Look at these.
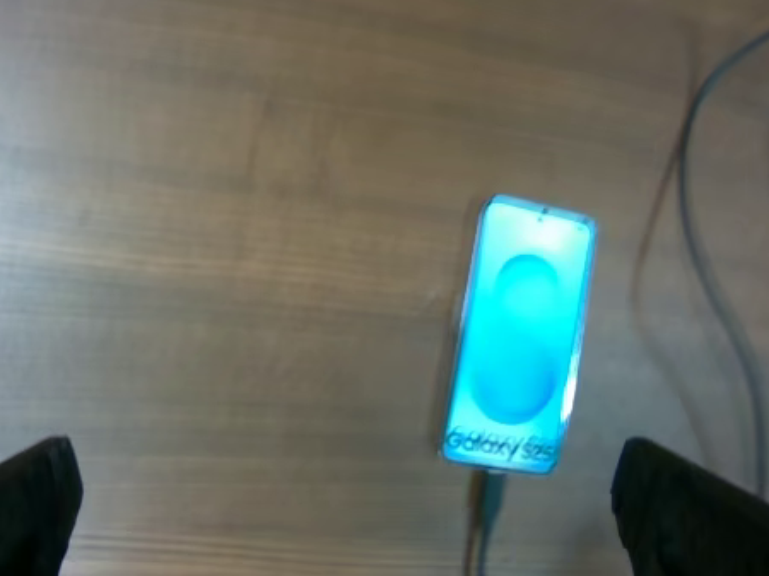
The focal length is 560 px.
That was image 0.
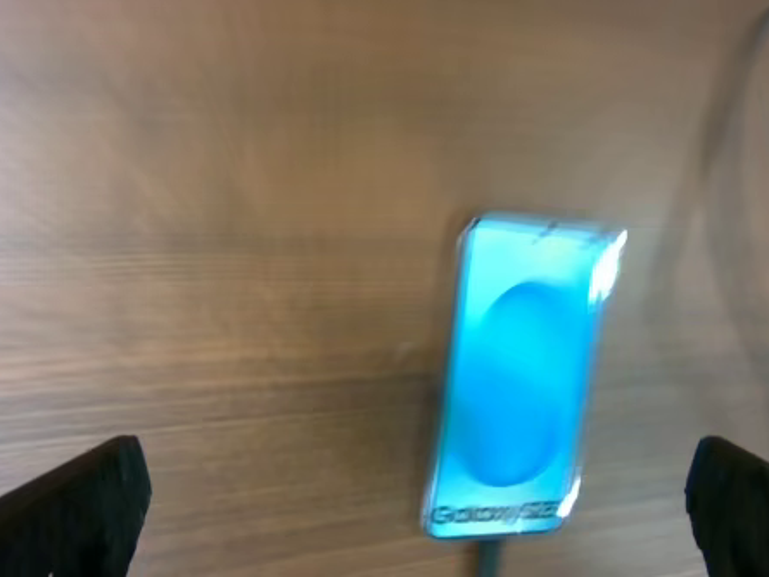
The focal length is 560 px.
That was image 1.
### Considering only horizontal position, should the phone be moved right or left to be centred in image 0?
Left.

